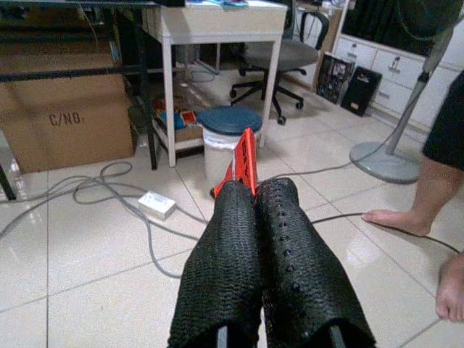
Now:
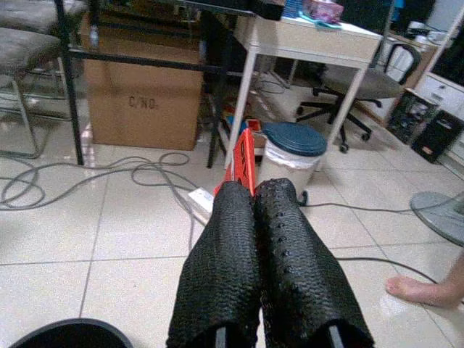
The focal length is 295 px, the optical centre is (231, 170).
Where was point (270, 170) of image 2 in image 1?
[212, 156]
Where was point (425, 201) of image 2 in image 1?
[361, 151]
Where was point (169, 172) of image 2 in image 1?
[113, 183]
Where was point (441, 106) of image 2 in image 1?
[357, 63]
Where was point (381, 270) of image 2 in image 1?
[338, 225]
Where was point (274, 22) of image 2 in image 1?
[180, 10]
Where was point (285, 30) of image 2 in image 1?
[193, 16]
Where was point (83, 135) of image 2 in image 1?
[8, 168]
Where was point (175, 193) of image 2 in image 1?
[124, 203]
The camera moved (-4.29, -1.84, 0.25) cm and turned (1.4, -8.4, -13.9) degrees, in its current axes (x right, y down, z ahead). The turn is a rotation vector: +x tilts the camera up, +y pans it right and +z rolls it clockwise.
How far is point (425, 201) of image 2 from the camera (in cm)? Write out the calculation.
In image 1: (361, 151)
Lens distortion: small
With the camera's turn undone = (361, 151) rotated by (-1.4, 8.4, 13.9) degrees = (416, 197)
Parallax in x = 416 - 425 = -9 px, too small to triangulate
Depth ≈ 146.2 cm
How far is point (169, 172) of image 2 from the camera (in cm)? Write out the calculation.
In image 1: (113, 183)
Lens distortion: small
With the camera's turn undone = (113, 183) rotated by (-1.4, 8.4, 13.9) degrees = (160, 167)
Parallax in x = 160 - 169 = -9 px, too small to triangulate
Depth ≈ 135.3 cm
